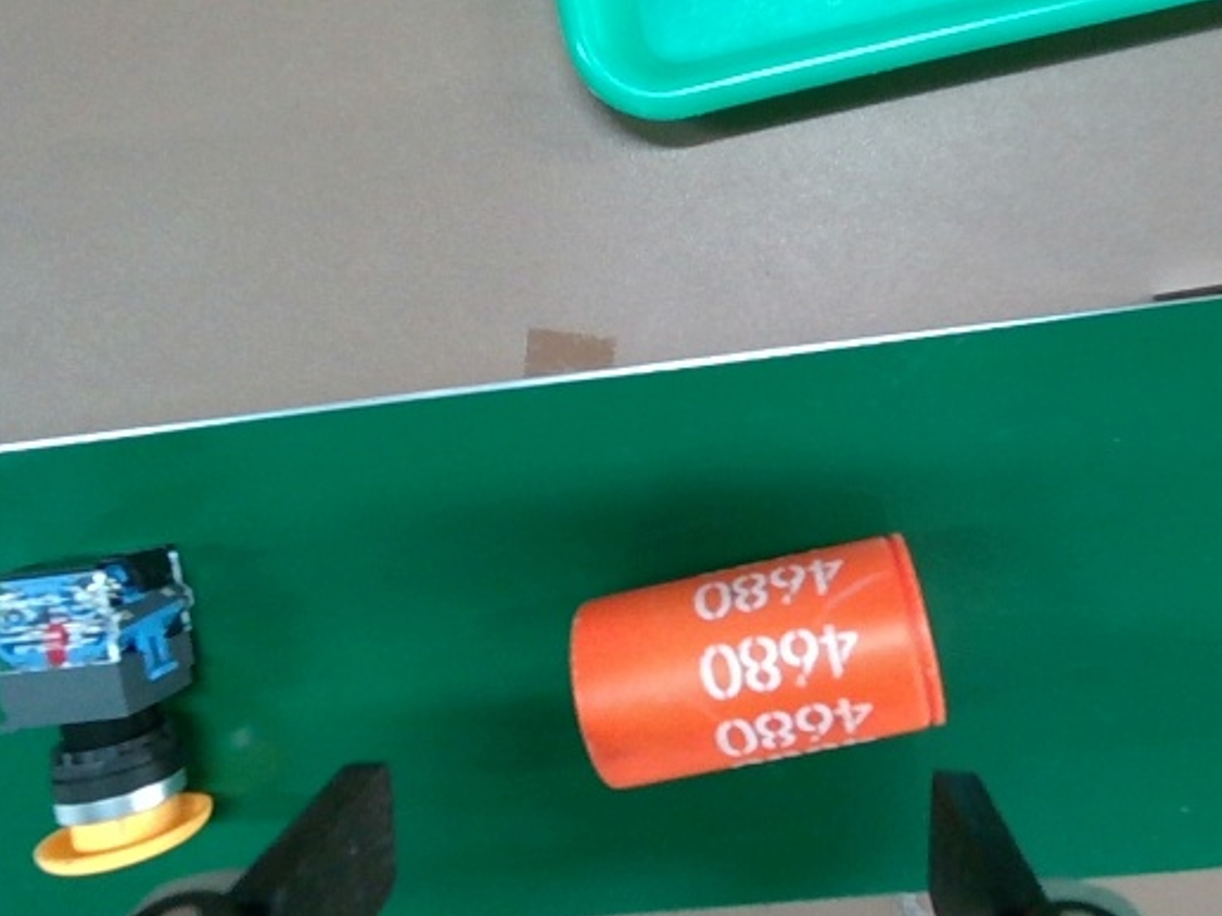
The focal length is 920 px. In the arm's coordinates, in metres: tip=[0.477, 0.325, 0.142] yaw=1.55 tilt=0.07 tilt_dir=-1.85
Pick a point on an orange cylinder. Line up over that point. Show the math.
Orange cylinder: pixel (753, 660)
Spot straight below the gripper: (685, 736)
Error right in the picture ≈ 0.015 m
Error up in the picture ≈ 0.016 m
Picture right, in the arm's axes = (cos(yaw), sin(yaw)) = (cos(1.55), sin(1.55)) = (0.021, 1.000)
Picture up, in the arm's axes = (-sin(yaw), cos(yaw)) = (-1.000, 0.021)
Move = error right · picture right + error up · picture up = 0.015 · (0.021, 1.000) + 0.016 · (-1.000, 0.021) = (-0.016, 0.015) m
New position = tip + move = (0.477, 0.325) + (-0.016, 0.015) = (0.461, 0.340) m
Length of the move = √((-0.016)² + 0.015²) = 0.022 m
Lined up already (within 0.02 m)? 0.022 ≥ 0.02, so no
